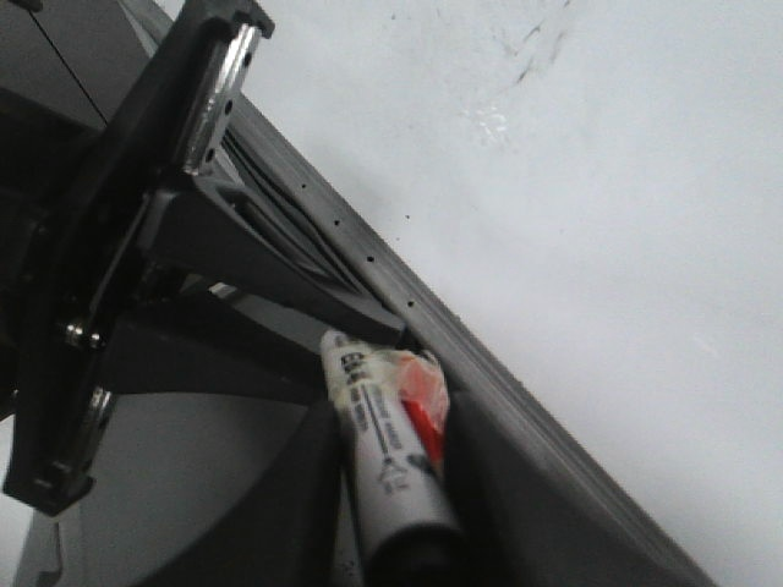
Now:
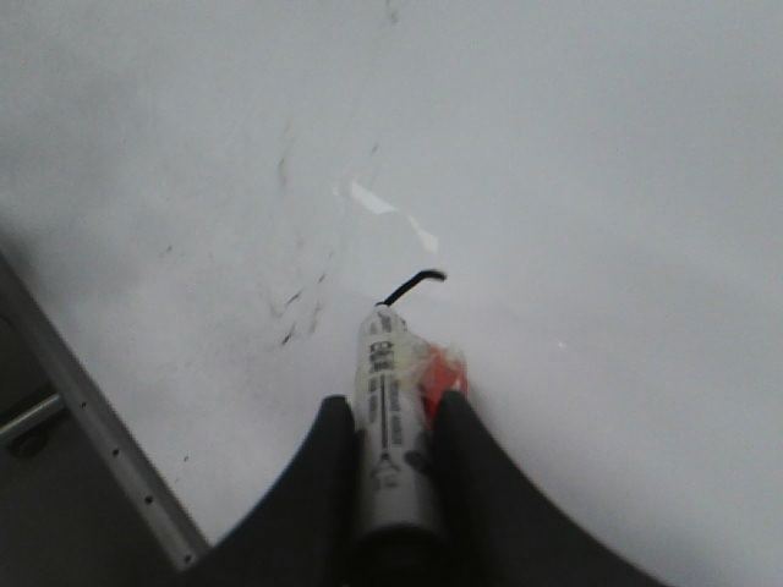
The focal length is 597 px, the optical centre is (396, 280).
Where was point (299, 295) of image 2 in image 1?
[539, 27]
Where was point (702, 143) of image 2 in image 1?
out of view
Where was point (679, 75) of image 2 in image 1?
out of view
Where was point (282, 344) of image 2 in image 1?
[517, 82]
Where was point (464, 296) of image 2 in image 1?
out of view
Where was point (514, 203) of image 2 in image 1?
out of view
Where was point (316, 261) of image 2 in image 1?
out of view
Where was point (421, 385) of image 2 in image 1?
moved
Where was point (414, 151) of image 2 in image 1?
out of view
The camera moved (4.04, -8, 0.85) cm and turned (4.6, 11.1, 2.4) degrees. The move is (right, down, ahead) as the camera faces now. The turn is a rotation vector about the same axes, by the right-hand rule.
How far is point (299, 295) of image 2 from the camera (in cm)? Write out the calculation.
Same point in image 1: (539, 27)
Lens distortion: small
Without the rotation = (539, 27) rotated by (-4.6, -11.1, -2.4) degrees = (409, 84)
Disparity in y = 84 - 295 = -211 px
Pixels from centre = 84 - 280 = -196 px
Depth = (focal length * move down - pixels from centre * move ahead) / disparity = (597 * (-8) - (-196) * 0.85) / (-211) = (-4776 - (-166.6)) / (-211) = -4609.4 / (-211) = 21.8 cm
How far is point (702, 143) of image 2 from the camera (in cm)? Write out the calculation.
Same point in image 1: out of view, so can't triangulate
Depth by eye ~ 15.5 cm
